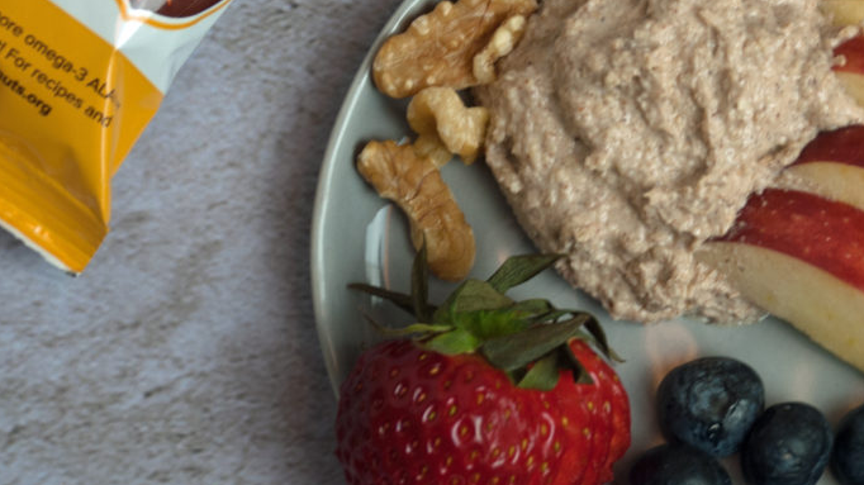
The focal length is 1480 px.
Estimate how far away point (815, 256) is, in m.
0.25
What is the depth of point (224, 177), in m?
0.28
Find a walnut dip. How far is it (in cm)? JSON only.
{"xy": [661, 96], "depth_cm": 25.2}
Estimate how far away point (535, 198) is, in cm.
26.2
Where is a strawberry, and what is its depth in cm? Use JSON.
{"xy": [478, 423], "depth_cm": 22.9}
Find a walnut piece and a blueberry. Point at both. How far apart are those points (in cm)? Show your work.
Walnut piece: pixel (452, 41), depth ≈ 26.6 cm
Blueberry: pixel (710, 404), depth ≈ 25.9 cm
Offset in the image plane ≈ 7.8 cm
Depth offset = 26.6 - 25.9 = 0.7 cm
Distance = √(offset in the image plane² + depth offset²) = √(7.8² + 0.7²) = 7.8 cm
